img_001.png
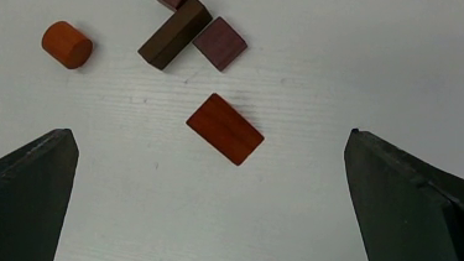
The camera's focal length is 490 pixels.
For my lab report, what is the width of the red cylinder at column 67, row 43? 39 millimeters
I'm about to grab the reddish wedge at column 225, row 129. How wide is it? 30 millimeters
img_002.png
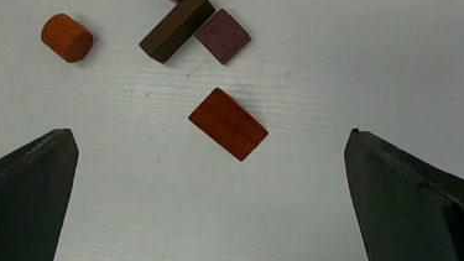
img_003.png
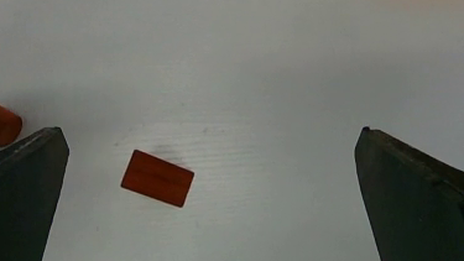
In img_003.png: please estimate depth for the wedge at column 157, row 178 368 millimeters
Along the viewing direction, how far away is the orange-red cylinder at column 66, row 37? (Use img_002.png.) 370 millimeters
